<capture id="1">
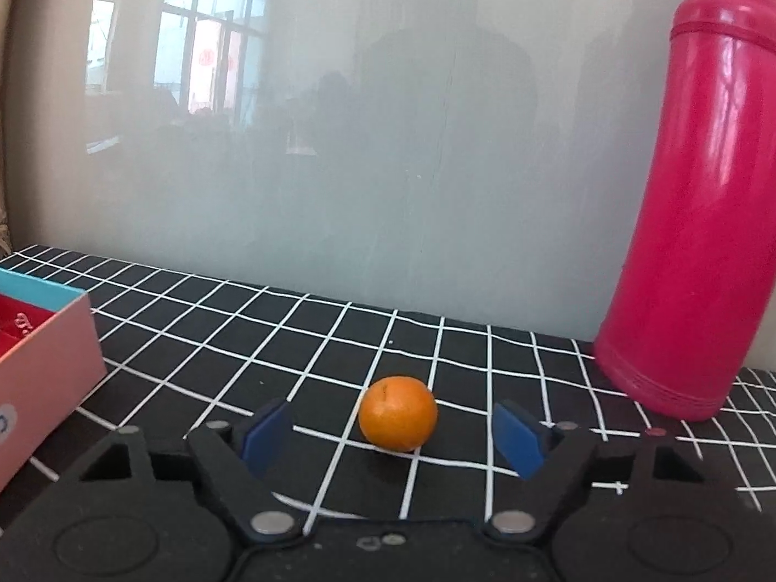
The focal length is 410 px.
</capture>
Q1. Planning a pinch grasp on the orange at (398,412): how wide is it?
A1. Approximately 3.7 centimeters.

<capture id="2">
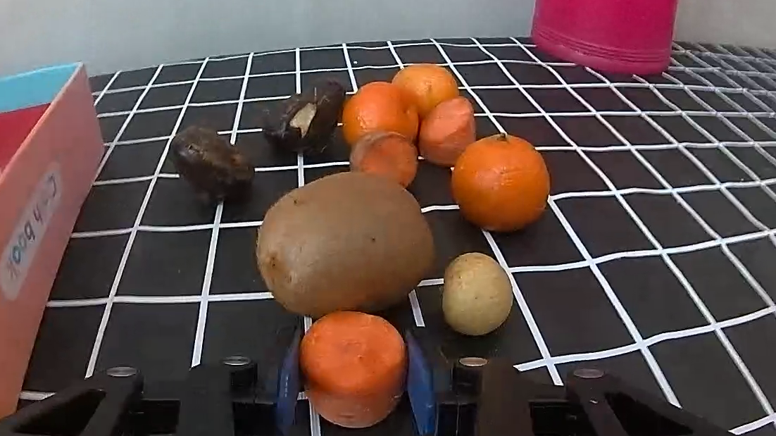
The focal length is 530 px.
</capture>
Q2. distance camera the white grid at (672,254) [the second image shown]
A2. Estimated at 20.5 centimeters.

